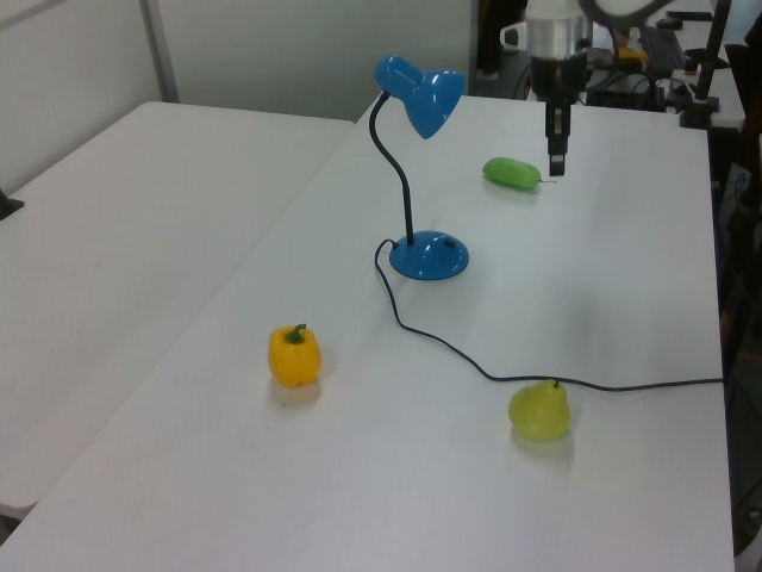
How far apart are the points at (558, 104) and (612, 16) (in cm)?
17.7
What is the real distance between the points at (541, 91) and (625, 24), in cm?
17.3
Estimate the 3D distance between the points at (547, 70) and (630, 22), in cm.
15.6
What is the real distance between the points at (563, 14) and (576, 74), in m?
0.086
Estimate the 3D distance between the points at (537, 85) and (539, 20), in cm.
8.8
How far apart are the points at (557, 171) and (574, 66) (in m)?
0.161
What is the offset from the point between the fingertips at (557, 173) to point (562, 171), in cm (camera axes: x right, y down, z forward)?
0.4, -0.2, -1.1
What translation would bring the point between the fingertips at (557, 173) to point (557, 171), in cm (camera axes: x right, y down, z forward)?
-0.4, -0.1, -1.7
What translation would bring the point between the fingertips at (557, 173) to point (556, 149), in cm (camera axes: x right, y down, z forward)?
-1.4, -2.6, -5.2
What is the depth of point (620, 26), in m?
0.848
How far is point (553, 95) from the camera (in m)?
0.993
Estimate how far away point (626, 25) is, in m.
0.844
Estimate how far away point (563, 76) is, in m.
0.977
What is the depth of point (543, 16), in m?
0.939
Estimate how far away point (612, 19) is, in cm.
83.7
